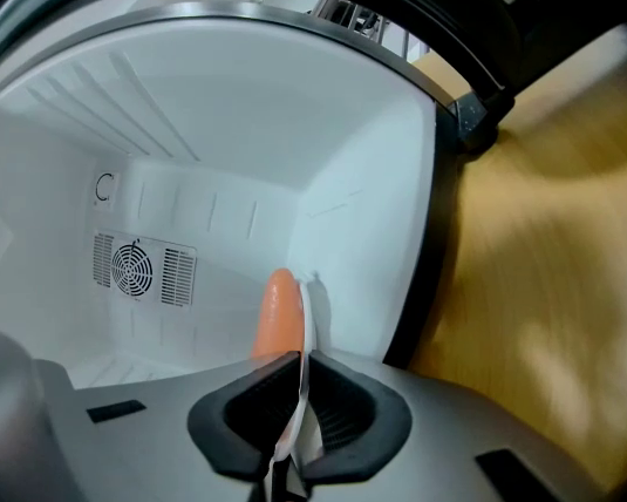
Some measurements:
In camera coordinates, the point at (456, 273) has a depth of 90 mm.
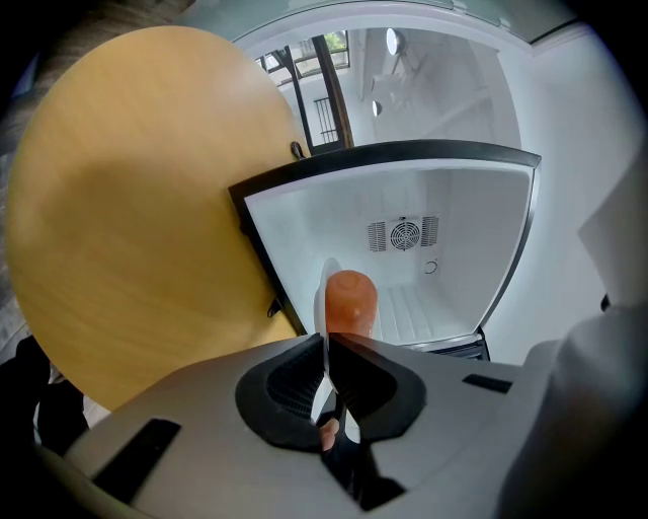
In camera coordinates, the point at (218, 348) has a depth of 162 mm.
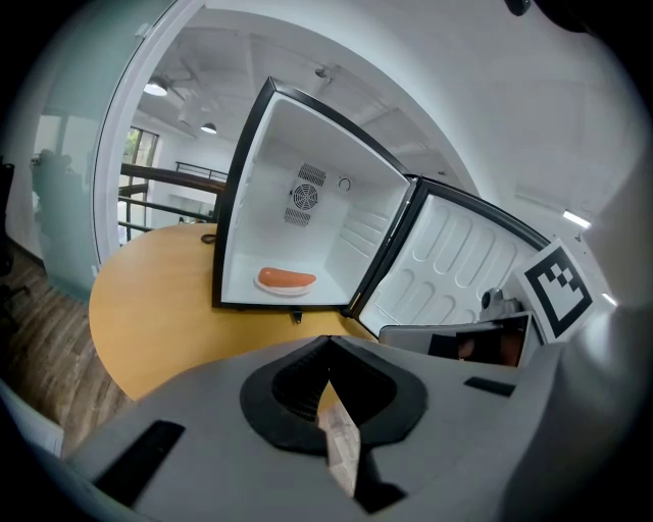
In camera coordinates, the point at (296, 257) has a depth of 576 mm.
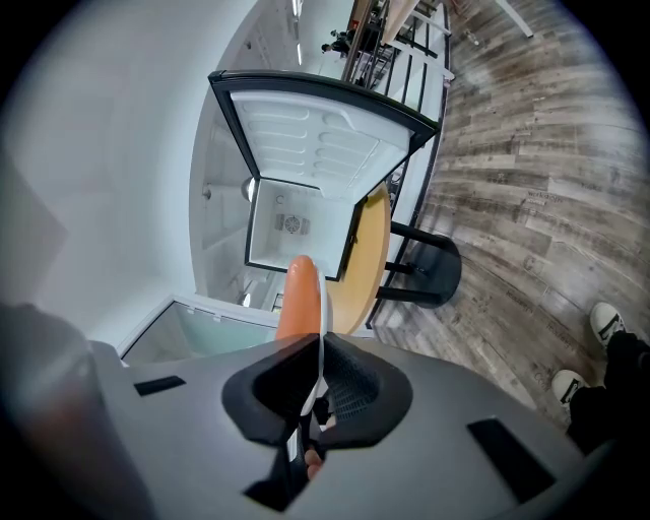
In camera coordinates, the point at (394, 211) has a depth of 1567 mm.
